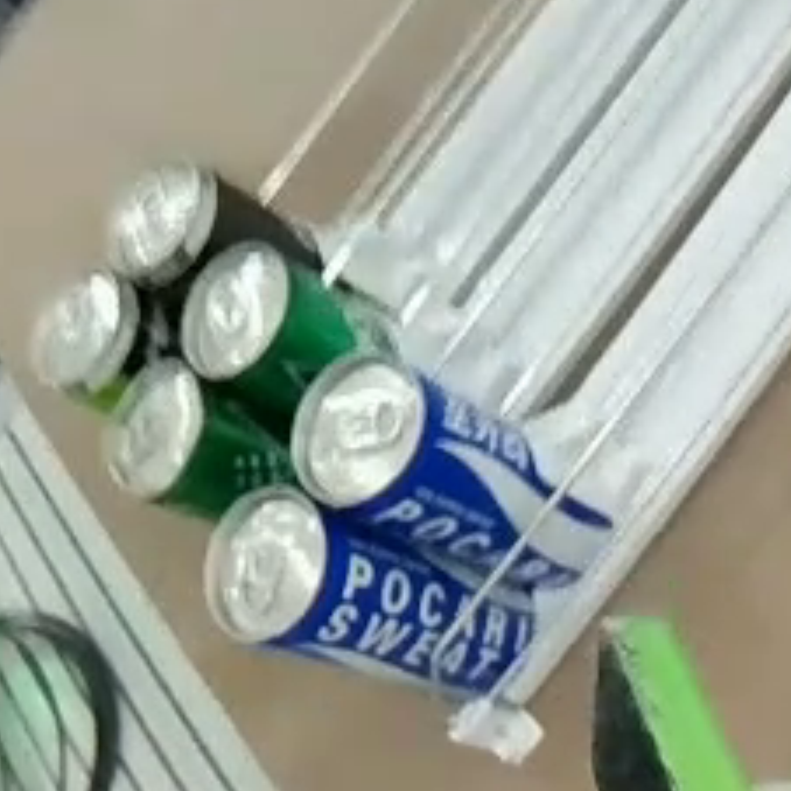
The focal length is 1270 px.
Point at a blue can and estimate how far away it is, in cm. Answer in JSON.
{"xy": [421, 467], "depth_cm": 39.8}
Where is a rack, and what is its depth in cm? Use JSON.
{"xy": [687, 106], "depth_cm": 53.9}
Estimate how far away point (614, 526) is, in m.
0.48
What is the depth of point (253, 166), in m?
0.72
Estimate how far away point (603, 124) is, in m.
0.56
